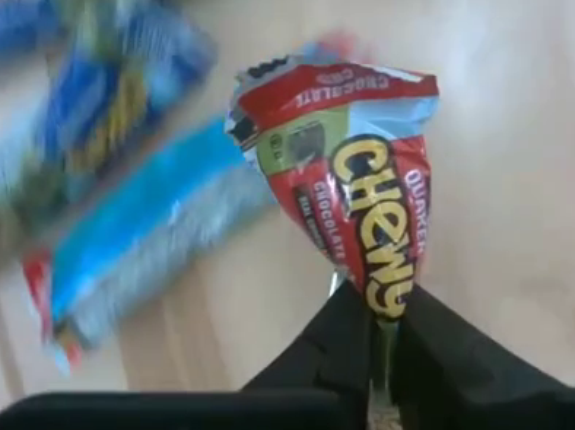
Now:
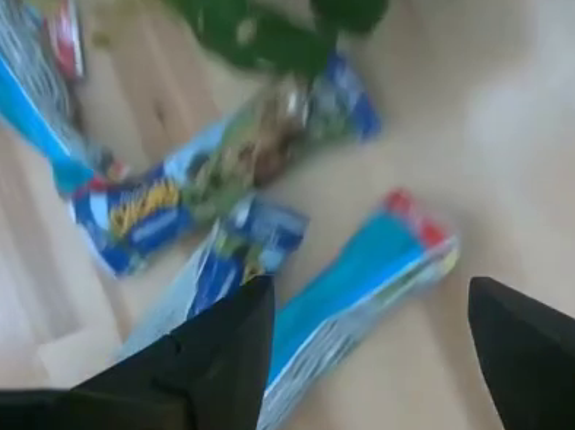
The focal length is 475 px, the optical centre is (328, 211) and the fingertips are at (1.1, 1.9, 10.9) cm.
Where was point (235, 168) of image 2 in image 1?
out of view
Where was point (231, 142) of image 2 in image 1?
out of view
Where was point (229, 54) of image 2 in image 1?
out of view
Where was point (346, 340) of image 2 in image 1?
[240, 205]
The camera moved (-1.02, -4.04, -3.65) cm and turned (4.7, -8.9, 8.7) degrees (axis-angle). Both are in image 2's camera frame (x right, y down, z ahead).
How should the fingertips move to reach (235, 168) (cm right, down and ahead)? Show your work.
Match in image 1: out of view, so can't triangulate
Estimated depth: about 19.2 cm
Right of the camera = (x - centre x) * depth / focal length = (235 - 328) * 19.2 / 475 = -3.8 cm
Down from the camera = (y - centre y) * depth / focal length = (168 - 211) * 19.2 / 475 = -1.7 cm
From the fingertips = (right, down, depth) - fingertips = (-3.8, -1.7, 19.2) - (1.1, 1.9, 10.9) = (-4.9, -3.6, 8.3) cm
Would the fingertips close on that exact spot? no
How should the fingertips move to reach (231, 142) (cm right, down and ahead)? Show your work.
Match in image 1: out of view, so can't triangulate
Estimated depth: about 19.3 cm
Right of the camera = (x - centre x) * depth / focal length = (231 - 328) * 19.3 / 475 = -3.9 cm
Down from the camera = (y - centre y) * depth / focal length = (142 - 211) * 19.3 / 475 = -2.8 cm
From the fingertips = (right, down, depth) - fingertips = (-3.9, -2.8, 19.3) - (1.1, 1.9, 10.9) = (-5.0, -4.7, 8.4) cm
Would the fingertips close on that exact spot? no
